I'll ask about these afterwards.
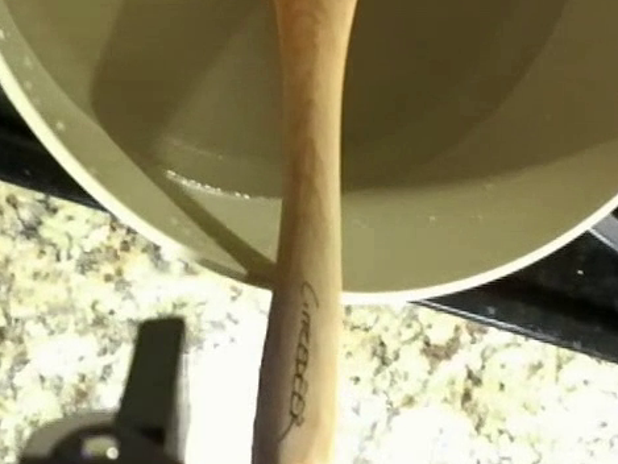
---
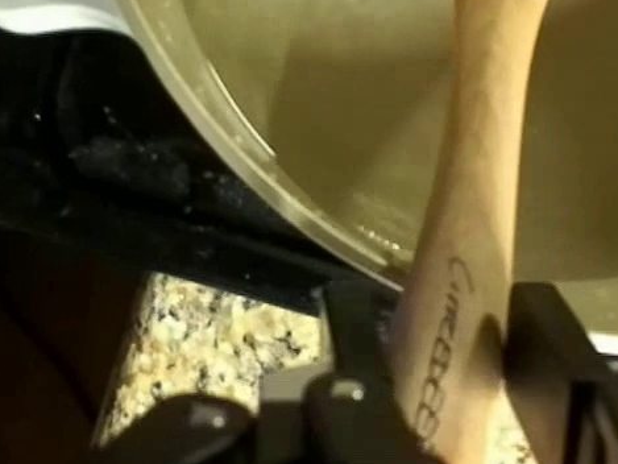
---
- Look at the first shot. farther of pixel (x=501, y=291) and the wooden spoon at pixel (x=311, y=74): pixel (x=501, y=291)
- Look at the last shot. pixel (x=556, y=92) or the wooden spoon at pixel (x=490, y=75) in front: the wooden spoon at pixel (x=490, y=75)
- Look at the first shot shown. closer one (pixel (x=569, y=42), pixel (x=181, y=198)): pixel (x=181, y=198)
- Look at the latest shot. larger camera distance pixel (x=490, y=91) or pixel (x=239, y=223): pixel (x=239, y=223)
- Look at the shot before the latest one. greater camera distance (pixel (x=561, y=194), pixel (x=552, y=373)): pixel (x=552, y=373)
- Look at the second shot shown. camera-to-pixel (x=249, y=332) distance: 14.4 inches
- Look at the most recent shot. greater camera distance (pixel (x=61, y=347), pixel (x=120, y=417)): pixel (x=61, y=347)
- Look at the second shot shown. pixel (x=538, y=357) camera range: 6.2 inches
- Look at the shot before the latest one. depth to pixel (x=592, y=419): 21.9 inches
